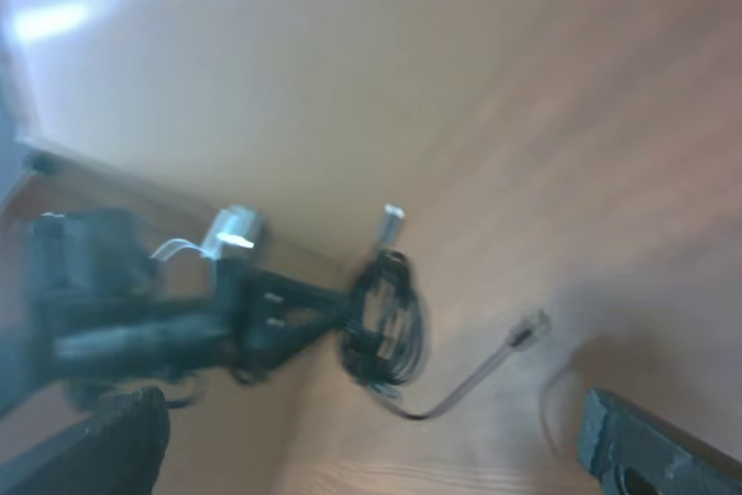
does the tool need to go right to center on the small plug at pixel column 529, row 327 Yes.
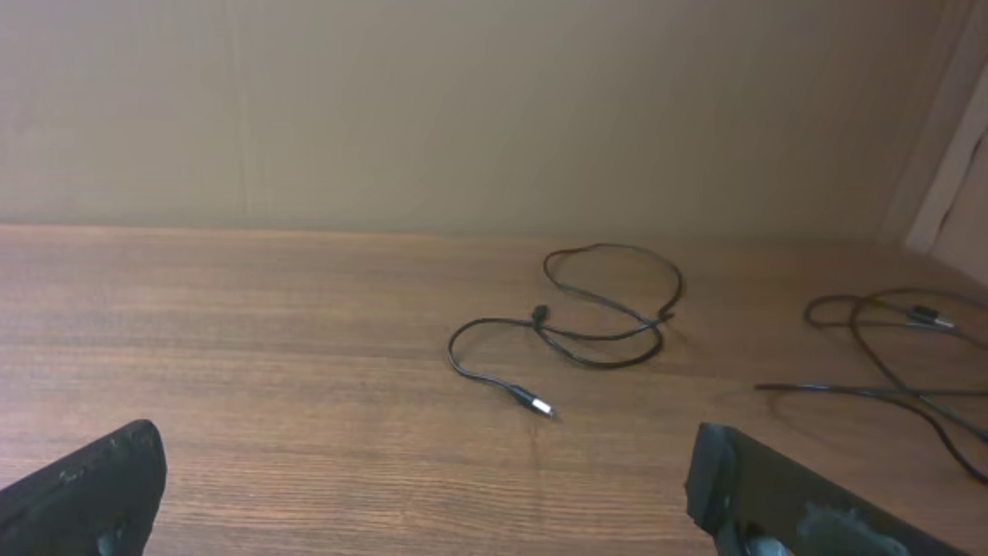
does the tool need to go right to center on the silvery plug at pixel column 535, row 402 Yes.
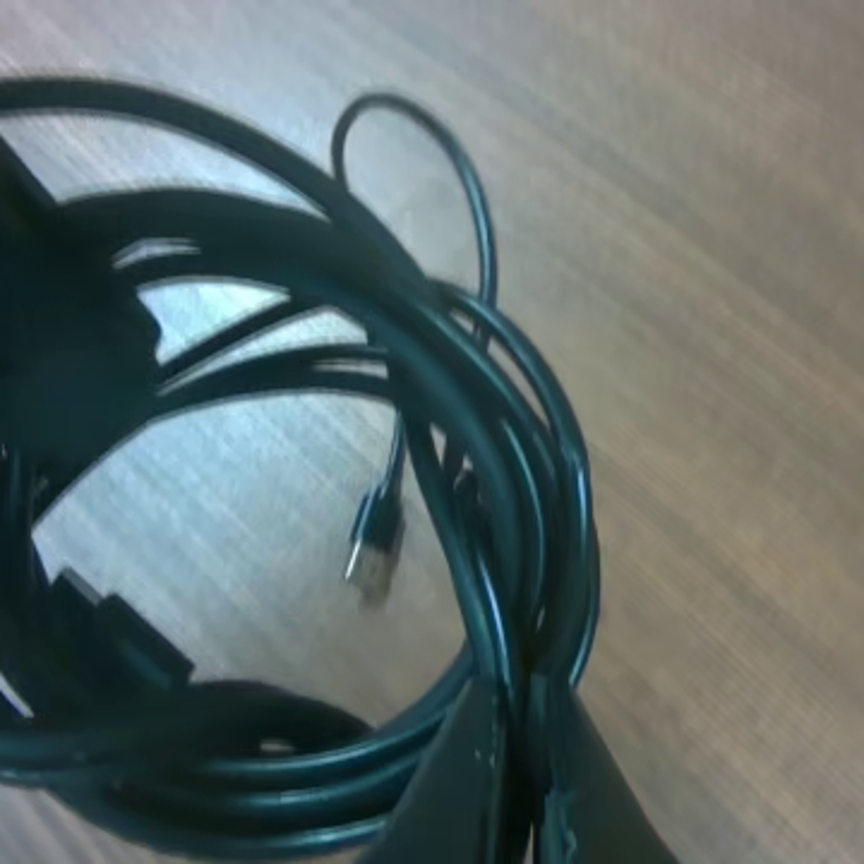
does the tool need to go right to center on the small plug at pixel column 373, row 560 No.
